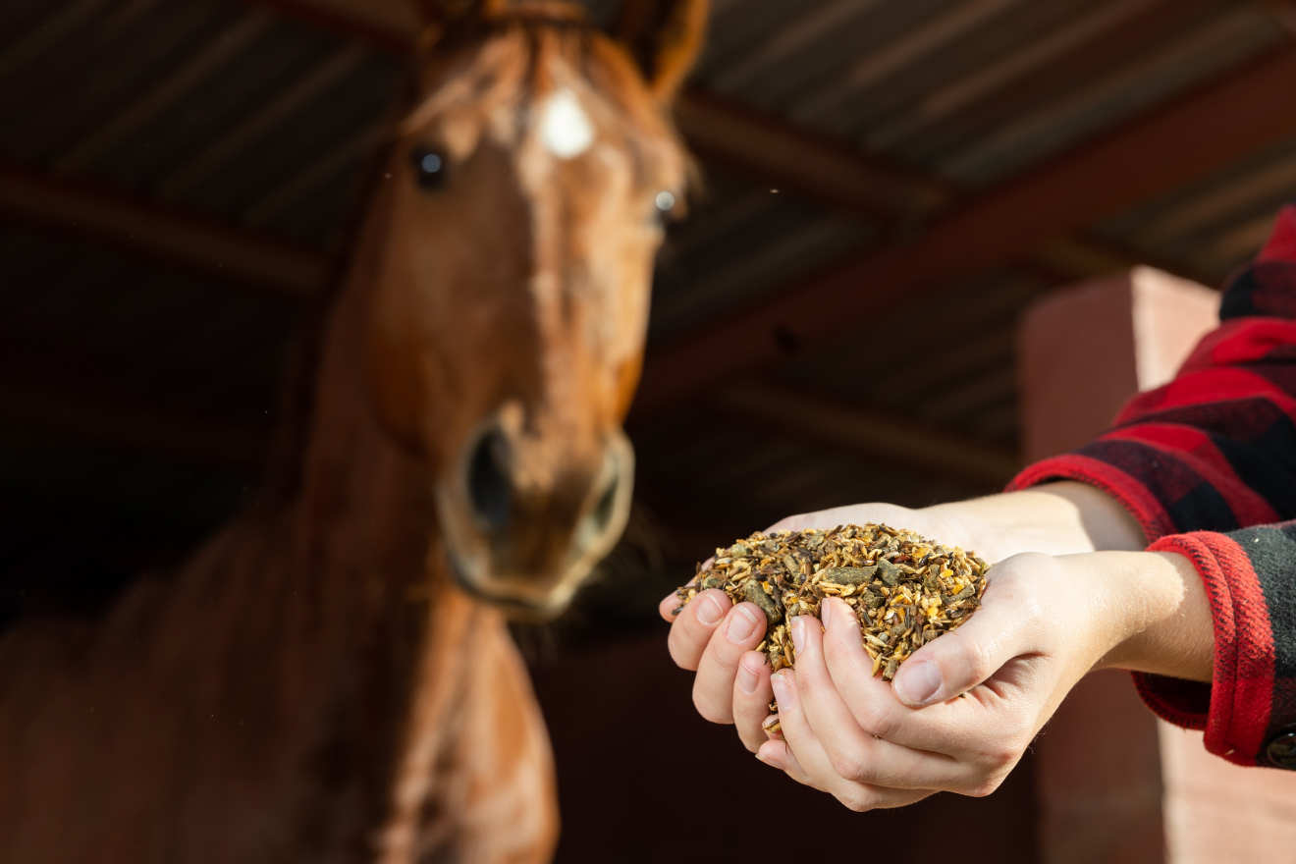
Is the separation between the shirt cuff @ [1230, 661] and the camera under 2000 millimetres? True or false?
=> true
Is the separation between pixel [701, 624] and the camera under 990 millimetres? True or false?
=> true
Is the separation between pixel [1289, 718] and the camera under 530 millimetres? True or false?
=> false
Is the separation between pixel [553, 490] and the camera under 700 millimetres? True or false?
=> false
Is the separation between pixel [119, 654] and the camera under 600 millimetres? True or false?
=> false
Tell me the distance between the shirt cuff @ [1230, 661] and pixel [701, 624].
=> roughly 22.2 centimetres
